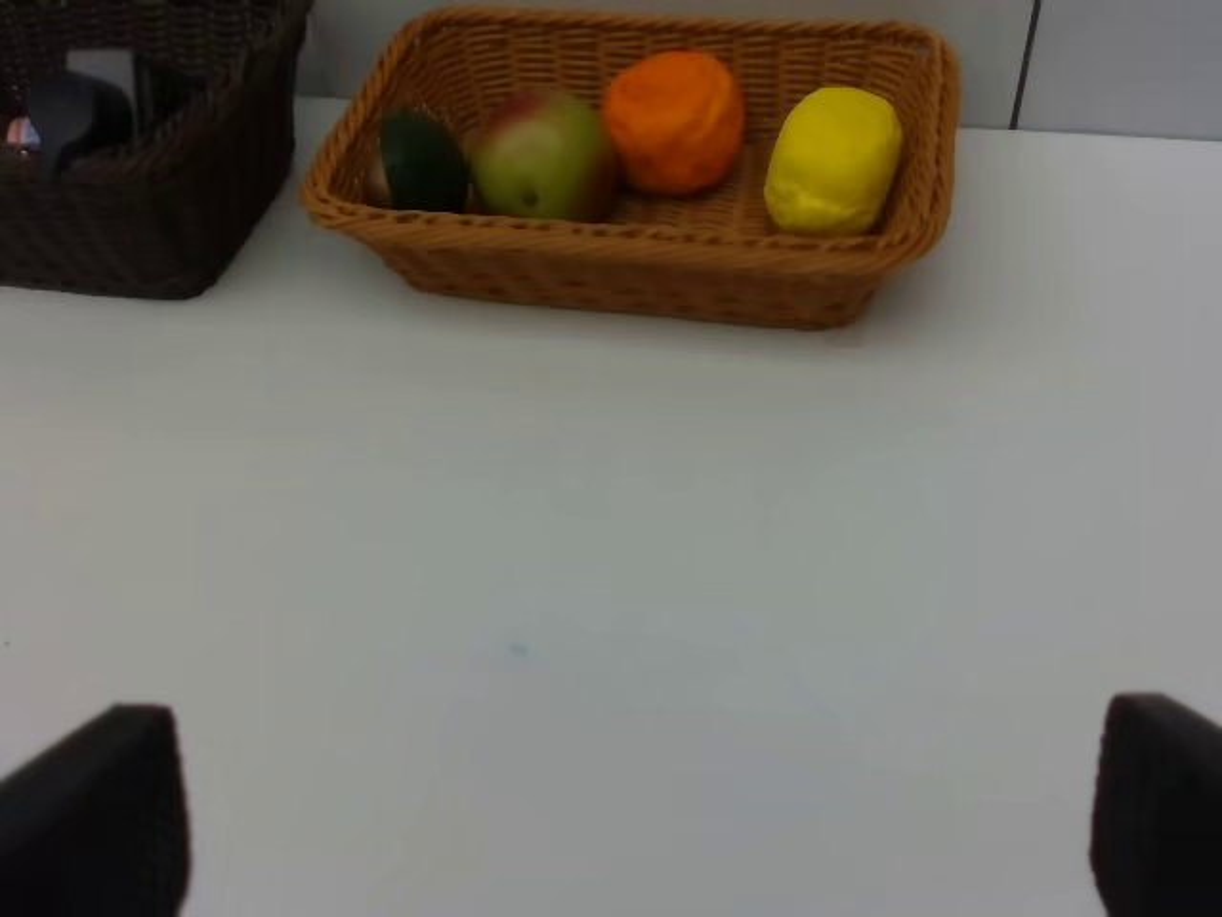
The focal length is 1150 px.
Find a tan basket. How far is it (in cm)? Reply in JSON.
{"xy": [632, 268], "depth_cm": 52.0}
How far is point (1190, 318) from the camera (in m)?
0.53
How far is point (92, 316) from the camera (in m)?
0.61
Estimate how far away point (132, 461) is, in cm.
53.3
